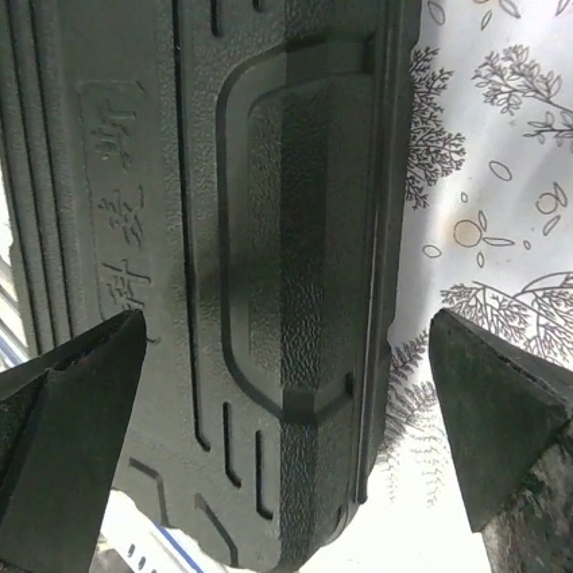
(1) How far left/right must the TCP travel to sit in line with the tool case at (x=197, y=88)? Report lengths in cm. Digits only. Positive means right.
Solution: -2.2
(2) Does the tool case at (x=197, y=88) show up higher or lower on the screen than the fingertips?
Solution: higher
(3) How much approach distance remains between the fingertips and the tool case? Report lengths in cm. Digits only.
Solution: 3.4
